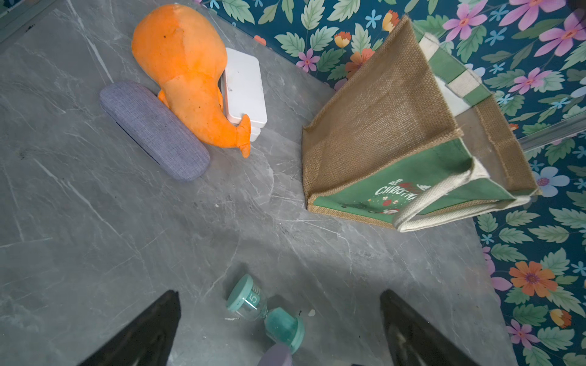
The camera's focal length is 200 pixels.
What distance separates the surface at <76, 32> from the camera? Answer: 0.304 m
Guess how far the surface at <389, 194> is from the lens. Answer: 0.353 m
Give me the depth of the surface at <58, 263>. Answer: 0.213 m
How far back from the lens is the surface at <484, 24>? Answer: 0.443 m
Quick one: depth of the surface at <393, 204>? Answer: 0.377 m
